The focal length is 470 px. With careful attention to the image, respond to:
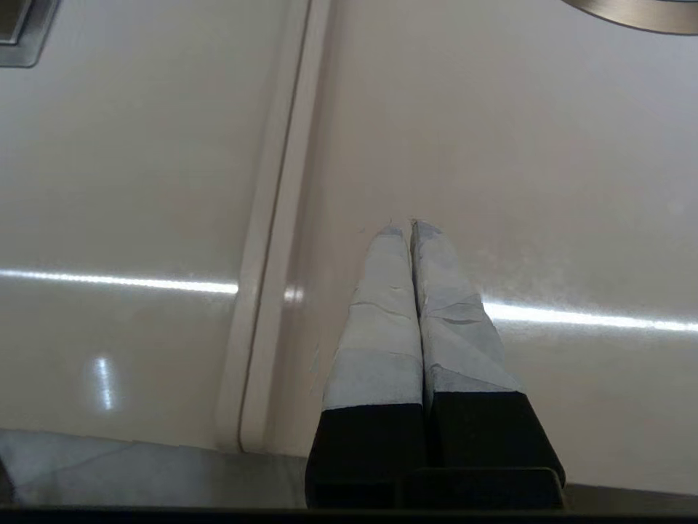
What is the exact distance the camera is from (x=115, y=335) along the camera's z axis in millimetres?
333

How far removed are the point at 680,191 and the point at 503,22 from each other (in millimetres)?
197

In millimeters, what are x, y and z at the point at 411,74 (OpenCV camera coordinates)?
(52, -153, 386)

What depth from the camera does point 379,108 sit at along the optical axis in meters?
0.377

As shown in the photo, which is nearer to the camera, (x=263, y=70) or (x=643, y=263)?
(x=643, y=263)

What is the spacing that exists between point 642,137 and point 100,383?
0.427 m

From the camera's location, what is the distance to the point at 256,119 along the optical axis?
383 mm

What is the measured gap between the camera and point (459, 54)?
0.389 m

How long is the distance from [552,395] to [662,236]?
0.453 ft

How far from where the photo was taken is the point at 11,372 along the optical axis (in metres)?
0.331

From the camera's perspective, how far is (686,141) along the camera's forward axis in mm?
342

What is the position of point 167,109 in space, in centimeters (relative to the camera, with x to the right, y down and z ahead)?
(-14.9, -12.5, 39.5)

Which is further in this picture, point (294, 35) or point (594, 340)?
point (294, 35)

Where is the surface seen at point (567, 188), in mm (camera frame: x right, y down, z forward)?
(160, -54, 340)

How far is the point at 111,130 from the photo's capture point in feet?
1.289

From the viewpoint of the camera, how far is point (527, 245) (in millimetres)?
329

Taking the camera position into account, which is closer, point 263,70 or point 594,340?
point 594,340

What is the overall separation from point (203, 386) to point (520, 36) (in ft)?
1.209

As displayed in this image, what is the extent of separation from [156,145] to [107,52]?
0.114m

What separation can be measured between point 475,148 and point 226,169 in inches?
7.53

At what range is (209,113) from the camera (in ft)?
1.279
